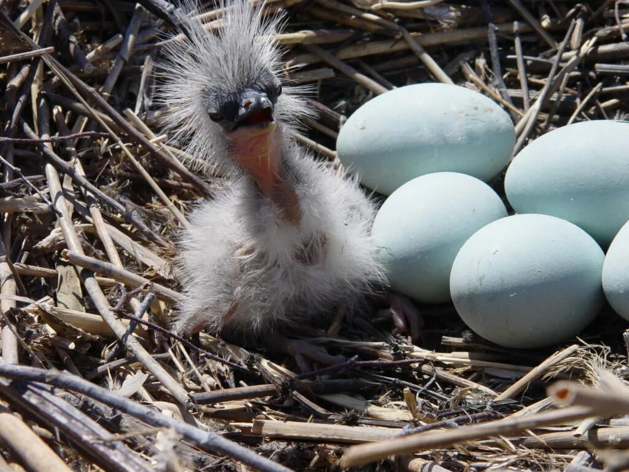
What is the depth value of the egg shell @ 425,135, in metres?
0.271 m.
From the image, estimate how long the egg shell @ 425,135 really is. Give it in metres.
0.047 m.
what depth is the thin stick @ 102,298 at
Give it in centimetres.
25.2 cm.
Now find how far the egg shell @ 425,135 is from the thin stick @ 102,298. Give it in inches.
3.7 in.
